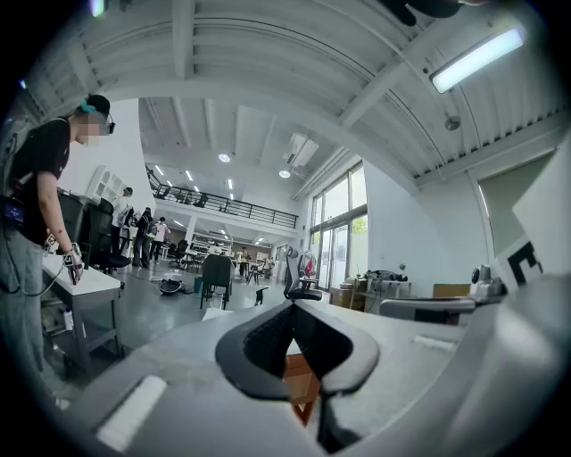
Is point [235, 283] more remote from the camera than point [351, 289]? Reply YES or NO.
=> YES
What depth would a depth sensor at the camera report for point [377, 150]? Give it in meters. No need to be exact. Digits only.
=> 1.4
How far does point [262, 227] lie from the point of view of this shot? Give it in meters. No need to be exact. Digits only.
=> 6.5
